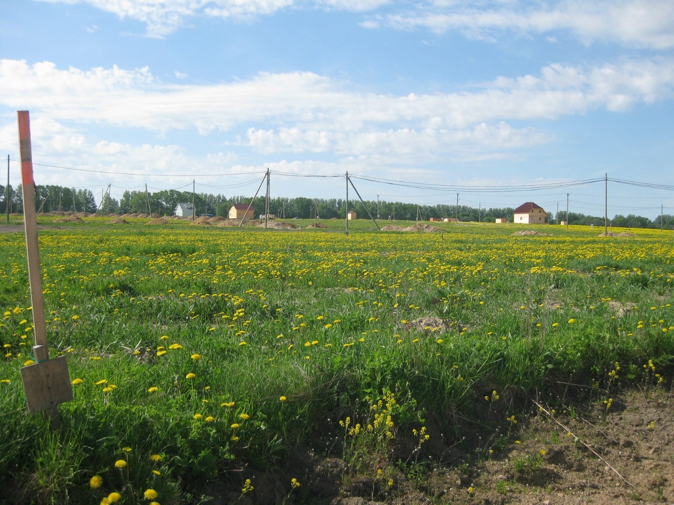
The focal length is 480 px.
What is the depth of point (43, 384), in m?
2.750
